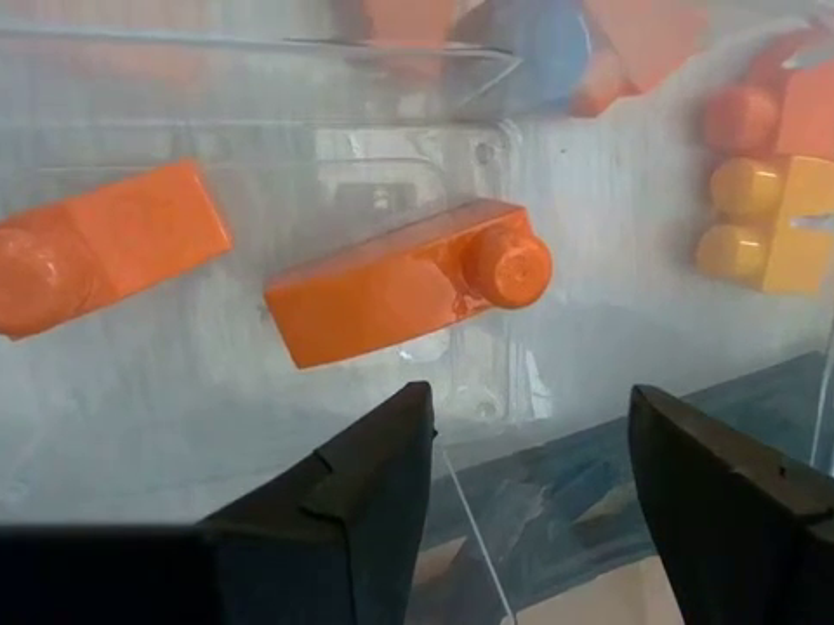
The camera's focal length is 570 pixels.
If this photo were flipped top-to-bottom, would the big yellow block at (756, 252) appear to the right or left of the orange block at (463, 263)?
Right.
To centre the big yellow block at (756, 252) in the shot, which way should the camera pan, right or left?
Right.
